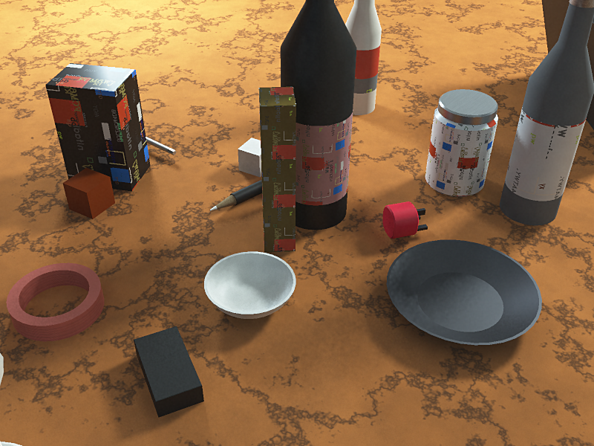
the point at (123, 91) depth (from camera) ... 87.4cm
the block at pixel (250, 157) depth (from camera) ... 96.2cm
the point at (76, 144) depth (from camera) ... 91.2cm
